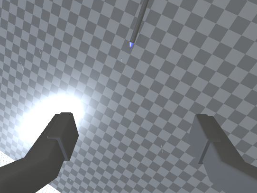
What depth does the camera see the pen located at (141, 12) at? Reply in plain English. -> 0.263 m from the camera.
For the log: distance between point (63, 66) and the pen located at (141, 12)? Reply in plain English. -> About 0.208 m.
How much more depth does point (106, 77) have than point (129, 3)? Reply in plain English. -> About 0.059 m.
